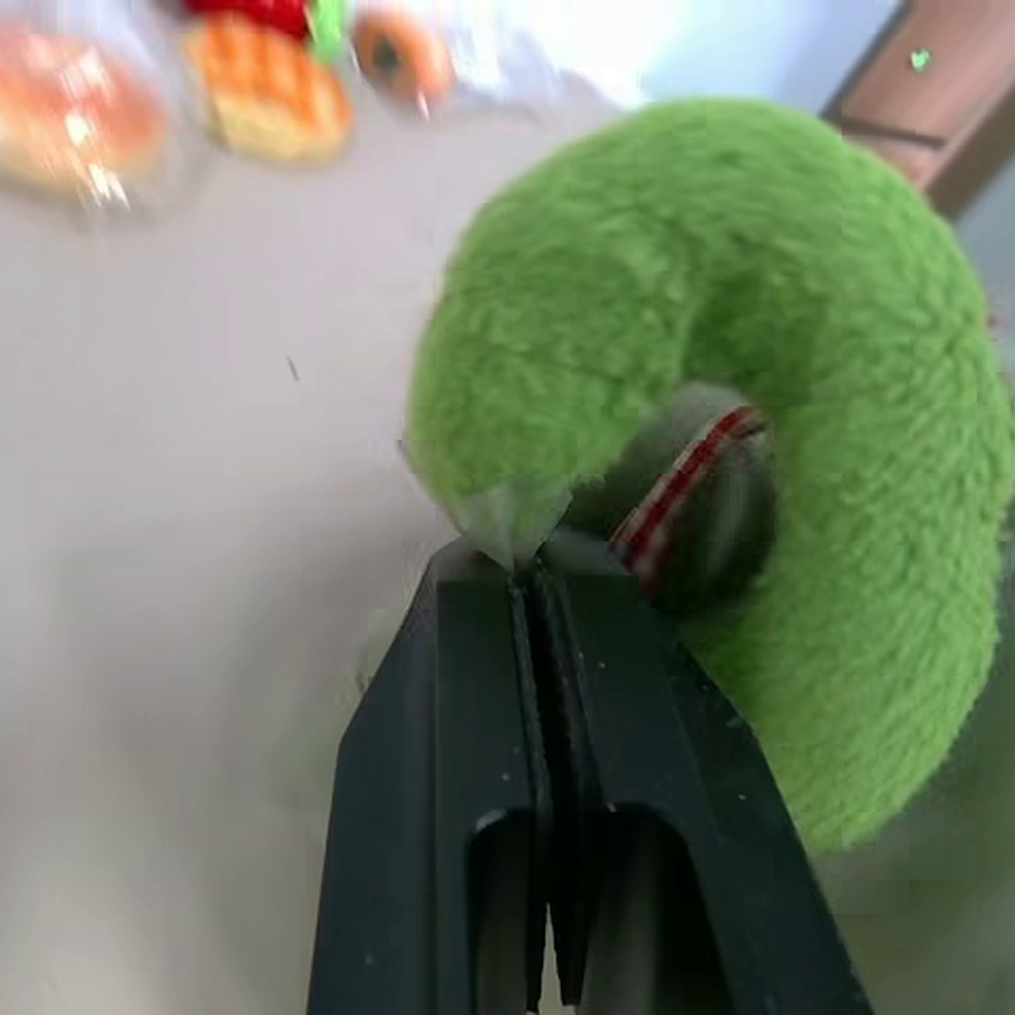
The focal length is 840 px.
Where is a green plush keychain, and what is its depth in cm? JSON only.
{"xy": [711, 242], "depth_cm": 7.1}
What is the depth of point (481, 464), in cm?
7.8
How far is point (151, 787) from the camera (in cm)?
19.1
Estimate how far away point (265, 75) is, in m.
0.41
